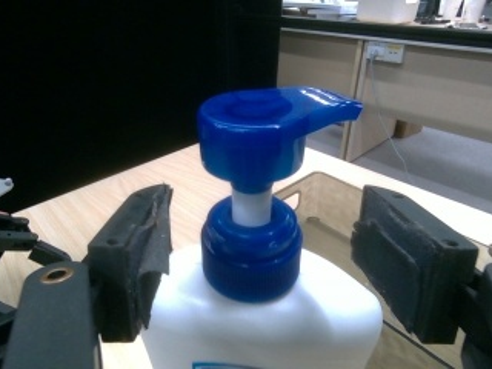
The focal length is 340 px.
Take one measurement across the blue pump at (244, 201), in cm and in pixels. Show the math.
Actual size ≈ 7.0 cm
Edge pixels: (213, 284), (288, 87)
Size in the image = sqrt((288 - 213)^2 + (284 - 87)^2) = 211 px
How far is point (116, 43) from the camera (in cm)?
124.2
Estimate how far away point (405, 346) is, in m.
0.24
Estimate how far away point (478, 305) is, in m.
0.06
